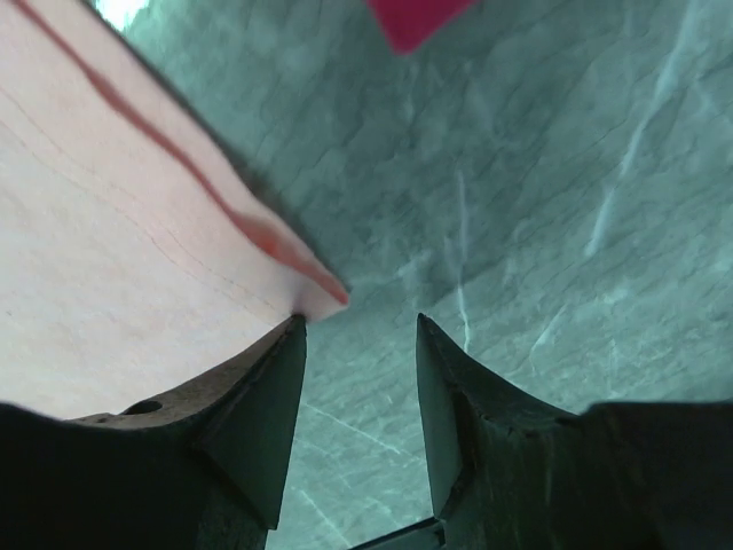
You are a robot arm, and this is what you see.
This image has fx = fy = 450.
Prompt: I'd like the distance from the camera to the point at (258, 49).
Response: 3.9 in

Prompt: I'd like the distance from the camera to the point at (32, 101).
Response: 4.0 in

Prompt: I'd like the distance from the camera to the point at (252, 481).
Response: 3.5 in

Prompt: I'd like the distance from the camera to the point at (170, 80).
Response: 4.0 in

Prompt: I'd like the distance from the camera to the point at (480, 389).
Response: 3.5 in

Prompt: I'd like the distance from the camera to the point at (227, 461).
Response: 2.9 in

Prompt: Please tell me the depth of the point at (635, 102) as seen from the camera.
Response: 4.6 in

